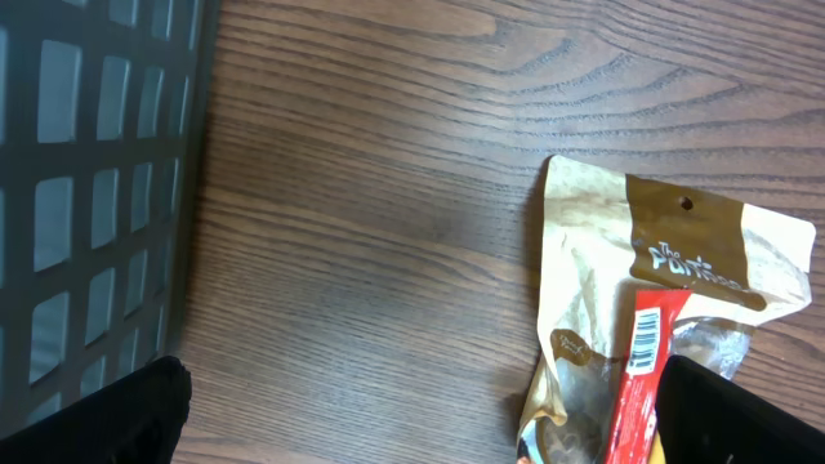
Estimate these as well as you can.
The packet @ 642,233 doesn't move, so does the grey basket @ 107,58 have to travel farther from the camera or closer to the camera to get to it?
farther
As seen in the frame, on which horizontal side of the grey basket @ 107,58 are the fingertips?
right
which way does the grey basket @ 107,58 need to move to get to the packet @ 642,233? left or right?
right
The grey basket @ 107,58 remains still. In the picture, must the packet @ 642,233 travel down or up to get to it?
up
